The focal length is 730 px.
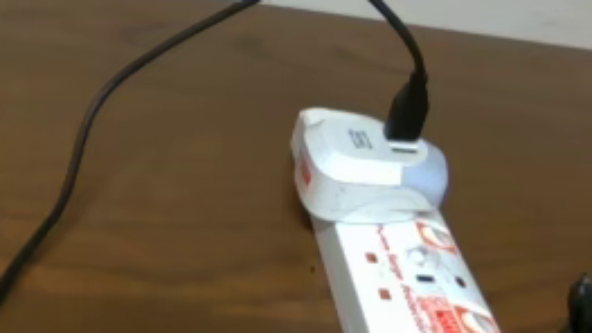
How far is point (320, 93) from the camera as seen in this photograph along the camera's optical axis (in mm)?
516

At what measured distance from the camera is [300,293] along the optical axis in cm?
35.1

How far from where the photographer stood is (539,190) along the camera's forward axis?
47.4 centimetres

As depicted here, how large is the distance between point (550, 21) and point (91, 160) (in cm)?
45.8

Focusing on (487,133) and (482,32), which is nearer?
(487,133)

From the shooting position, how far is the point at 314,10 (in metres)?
0.632

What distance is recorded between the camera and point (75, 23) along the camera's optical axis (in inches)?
20.54

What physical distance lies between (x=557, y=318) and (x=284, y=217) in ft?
0.456

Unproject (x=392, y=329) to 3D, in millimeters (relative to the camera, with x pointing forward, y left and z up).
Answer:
(314, -38, -66)

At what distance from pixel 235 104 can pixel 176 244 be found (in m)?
0.143

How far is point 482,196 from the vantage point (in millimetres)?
455

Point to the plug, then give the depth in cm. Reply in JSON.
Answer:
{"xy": [361, 158], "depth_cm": 35.2}

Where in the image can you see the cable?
(59, 201)

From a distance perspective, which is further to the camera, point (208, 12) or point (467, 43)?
point (467, 43)

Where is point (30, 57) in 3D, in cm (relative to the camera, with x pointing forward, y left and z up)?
(46.8, 17.9, 7.3)

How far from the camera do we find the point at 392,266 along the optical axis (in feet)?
1.125

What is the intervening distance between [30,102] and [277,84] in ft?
0.564

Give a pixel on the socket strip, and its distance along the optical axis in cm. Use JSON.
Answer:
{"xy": [428, 313], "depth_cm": 32.4}

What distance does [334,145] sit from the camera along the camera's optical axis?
1.167 feet

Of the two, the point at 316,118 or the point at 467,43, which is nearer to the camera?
the point at 316,118
